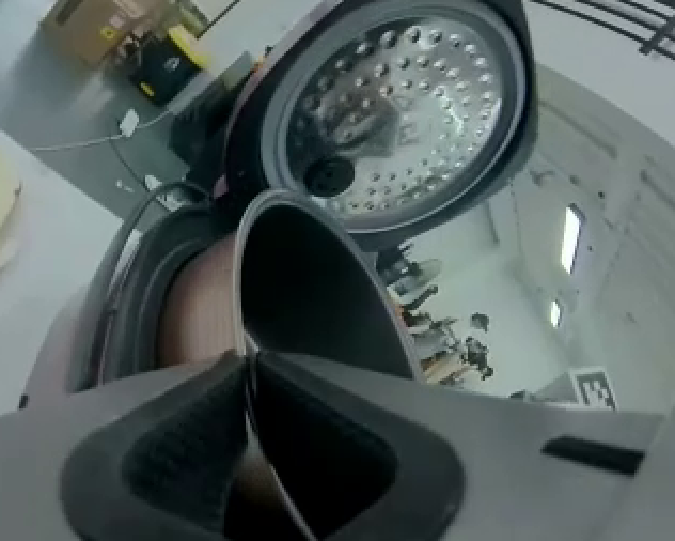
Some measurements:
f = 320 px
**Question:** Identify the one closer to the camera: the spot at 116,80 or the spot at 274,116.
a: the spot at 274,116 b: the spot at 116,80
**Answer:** a

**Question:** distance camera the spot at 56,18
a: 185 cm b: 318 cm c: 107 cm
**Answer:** c

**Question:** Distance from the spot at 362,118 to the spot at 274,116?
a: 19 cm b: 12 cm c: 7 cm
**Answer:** c

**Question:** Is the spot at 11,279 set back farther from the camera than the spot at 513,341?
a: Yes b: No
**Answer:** b

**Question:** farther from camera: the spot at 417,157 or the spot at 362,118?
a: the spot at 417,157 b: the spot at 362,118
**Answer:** a

